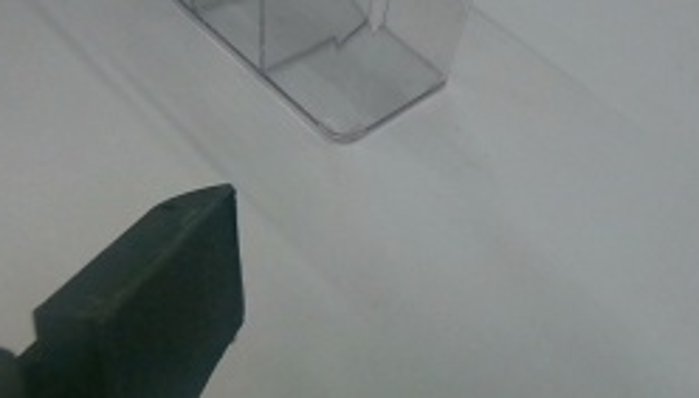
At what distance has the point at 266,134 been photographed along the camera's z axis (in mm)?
209

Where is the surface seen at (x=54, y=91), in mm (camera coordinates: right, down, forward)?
(-94, -35, 210)

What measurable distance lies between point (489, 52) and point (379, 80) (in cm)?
7.8

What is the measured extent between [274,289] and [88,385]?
10.8cm

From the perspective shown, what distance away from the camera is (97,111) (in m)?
0.21

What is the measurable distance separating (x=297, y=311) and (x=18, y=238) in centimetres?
7.7

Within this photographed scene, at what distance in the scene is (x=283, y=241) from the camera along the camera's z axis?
184 mm

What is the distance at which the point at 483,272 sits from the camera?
18.4 cm

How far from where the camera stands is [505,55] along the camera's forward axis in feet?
0.82

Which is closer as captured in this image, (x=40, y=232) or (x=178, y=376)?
(x=178, y=376)

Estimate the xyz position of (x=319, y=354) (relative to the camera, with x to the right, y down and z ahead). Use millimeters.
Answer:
(-7, 41, 164)

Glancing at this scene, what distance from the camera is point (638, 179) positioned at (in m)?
0.21

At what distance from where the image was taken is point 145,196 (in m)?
0.19

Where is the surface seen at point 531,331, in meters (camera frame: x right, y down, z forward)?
(0.053, 0.038, 0.174)

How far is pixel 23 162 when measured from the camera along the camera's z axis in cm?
19.2

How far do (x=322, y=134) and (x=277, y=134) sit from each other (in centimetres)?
1.5

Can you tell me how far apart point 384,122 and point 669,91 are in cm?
13.0

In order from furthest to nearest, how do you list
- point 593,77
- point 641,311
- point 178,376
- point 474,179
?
point 593,77
point 474,179
point 641,311
point 178,376

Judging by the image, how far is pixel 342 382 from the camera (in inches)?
6.30

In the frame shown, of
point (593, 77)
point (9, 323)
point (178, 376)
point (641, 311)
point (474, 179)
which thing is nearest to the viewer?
point (178, 376)

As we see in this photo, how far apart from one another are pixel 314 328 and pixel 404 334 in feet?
0.08

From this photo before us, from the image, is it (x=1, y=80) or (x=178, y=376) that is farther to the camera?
(x=1, y=80)
